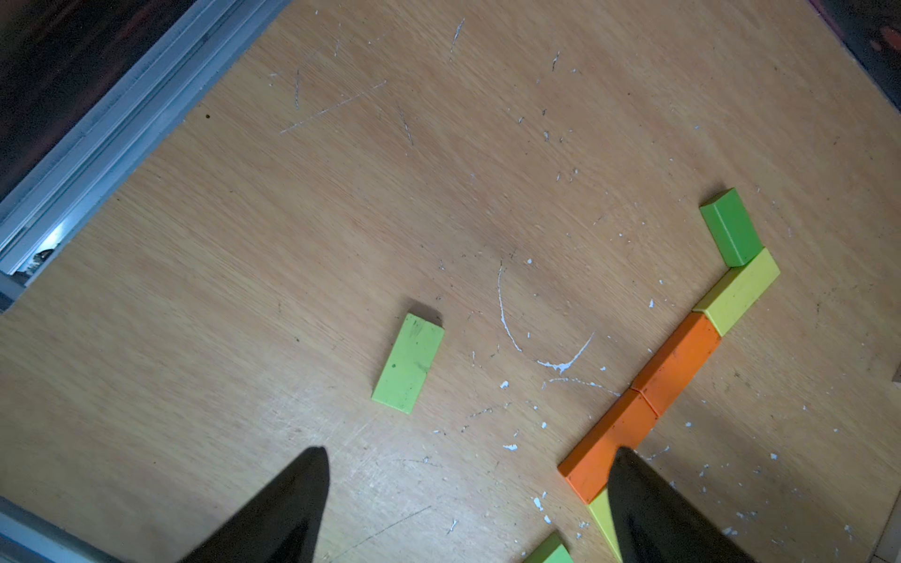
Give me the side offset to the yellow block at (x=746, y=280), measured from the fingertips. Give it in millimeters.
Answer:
262 mm to the right
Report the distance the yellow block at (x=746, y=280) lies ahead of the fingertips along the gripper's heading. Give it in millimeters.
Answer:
198 mm
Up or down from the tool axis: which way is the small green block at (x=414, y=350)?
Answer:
down
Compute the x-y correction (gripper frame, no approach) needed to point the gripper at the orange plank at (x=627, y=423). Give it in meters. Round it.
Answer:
0.14 m to the right / 0.12 m down
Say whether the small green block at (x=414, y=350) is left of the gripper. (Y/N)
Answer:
Y
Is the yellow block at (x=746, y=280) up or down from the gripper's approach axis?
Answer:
down
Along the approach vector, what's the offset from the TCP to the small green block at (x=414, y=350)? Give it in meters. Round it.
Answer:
0.12 m
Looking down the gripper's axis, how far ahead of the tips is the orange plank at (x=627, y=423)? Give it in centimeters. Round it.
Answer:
12 cm
